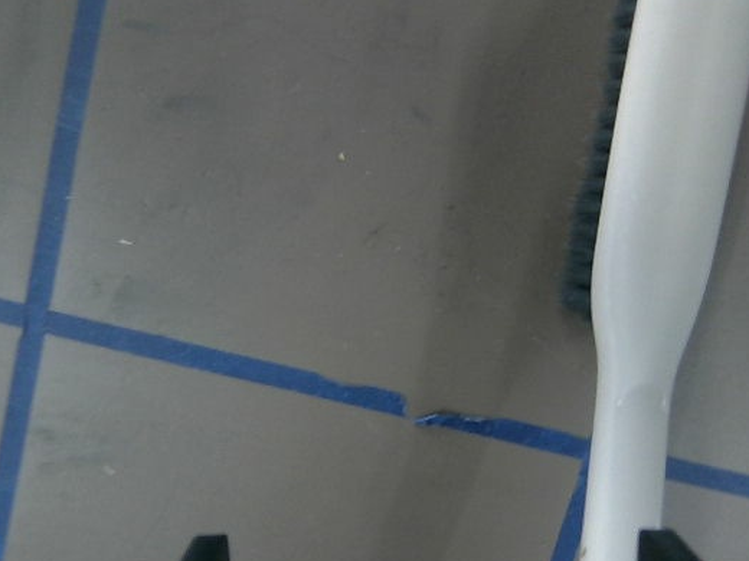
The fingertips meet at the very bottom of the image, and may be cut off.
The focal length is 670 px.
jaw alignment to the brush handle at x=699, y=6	right by 0.086 metres, then up by 0.145 metres
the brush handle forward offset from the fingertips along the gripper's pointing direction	0.062 metres
